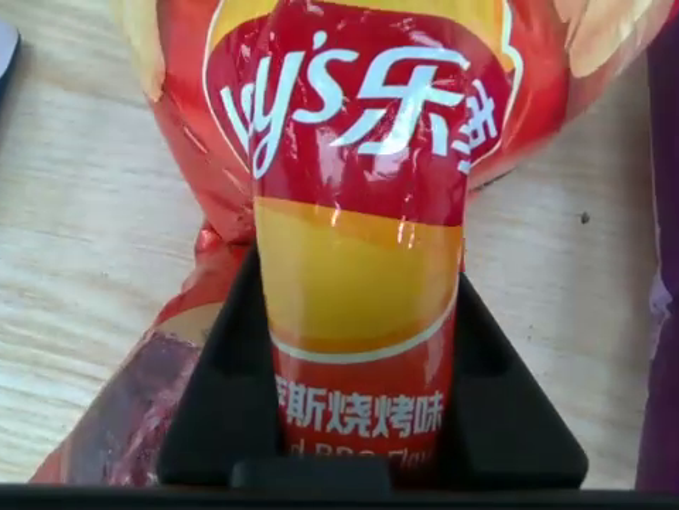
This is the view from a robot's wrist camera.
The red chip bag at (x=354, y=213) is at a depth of 64 millimetres.
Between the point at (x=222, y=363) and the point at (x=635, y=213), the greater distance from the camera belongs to the point at (x=635, y=213).
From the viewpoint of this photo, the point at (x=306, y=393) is 71 millimetres away.
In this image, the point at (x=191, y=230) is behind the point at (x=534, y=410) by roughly 104 millimetres.
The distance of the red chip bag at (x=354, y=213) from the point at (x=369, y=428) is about 33 millimetres.
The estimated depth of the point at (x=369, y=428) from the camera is 71 millimetres.
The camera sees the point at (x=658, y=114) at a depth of 166 millimetres.
